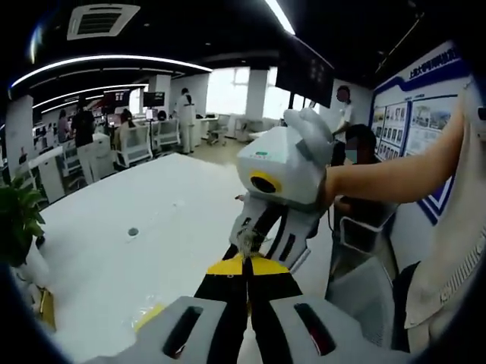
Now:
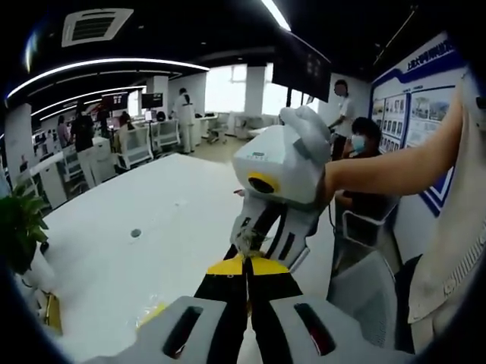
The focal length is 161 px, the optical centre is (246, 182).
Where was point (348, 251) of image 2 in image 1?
[345, 257]
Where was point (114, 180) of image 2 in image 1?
[112, 177]
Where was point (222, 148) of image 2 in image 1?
[222, 150]
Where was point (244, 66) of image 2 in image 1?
[247, 69]
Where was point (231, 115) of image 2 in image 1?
[232, 117]
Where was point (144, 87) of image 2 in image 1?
[146, 85]
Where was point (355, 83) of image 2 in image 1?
[357, 90]
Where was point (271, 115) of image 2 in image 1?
[272, 119]
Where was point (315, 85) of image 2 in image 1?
[318, 90]
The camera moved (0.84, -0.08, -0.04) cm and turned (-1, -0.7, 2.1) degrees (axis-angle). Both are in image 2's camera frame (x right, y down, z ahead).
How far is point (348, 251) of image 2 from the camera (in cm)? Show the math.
In image 1: (345, 257)
Lens distortion: too large to triangulate
Depth ≈ 102.9 cm
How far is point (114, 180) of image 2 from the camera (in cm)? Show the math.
In image 1: (112, 177)
Lens distortion: too large to triangulate
Depth ≈ 75.0 cm
